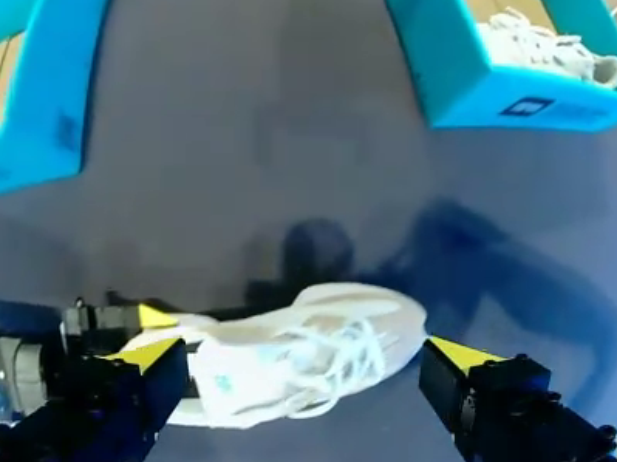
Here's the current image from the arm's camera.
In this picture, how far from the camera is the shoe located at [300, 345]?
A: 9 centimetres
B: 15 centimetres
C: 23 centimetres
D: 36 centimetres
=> C
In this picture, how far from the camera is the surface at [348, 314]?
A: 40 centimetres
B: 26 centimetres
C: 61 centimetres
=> B
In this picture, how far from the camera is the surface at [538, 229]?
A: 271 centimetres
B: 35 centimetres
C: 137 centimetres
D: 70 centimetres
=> B
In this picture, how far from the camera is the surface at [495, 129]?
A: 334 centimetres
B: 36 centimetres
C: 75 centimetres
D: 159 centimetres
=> B
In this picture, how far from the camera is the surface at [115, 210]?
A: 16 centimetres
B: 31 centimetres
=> B
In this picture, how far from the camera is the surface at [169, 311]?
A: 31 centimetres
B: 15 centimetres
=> A
